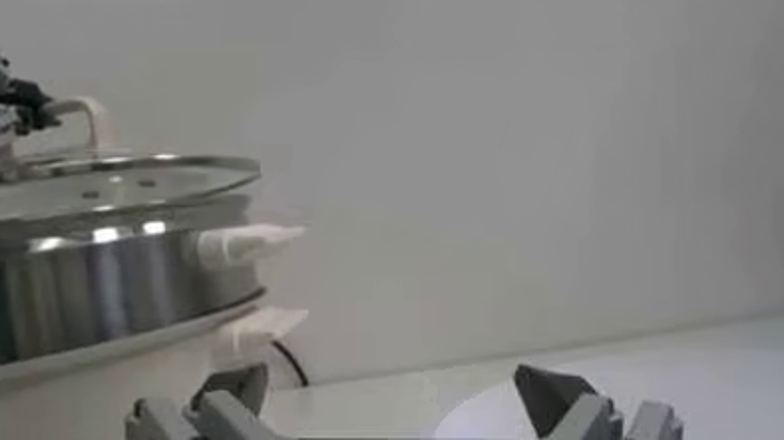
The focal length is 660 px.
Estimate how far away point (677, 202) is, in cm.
74.4
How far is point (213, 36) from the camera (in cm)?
76.0
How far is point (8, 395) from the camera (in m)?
0.333
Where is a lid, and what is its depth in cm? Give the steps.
Location: (102, 182)
Opposite edges: (23, 164), (29, 220)
Size in pixels = √((29 - 23)² + (220 - 164)²) = 56 px
True size ≈ 3.0 cm
Distance = focal length × true size / size in pixels = 660 × 3.0 / 56 = 35.4 cm
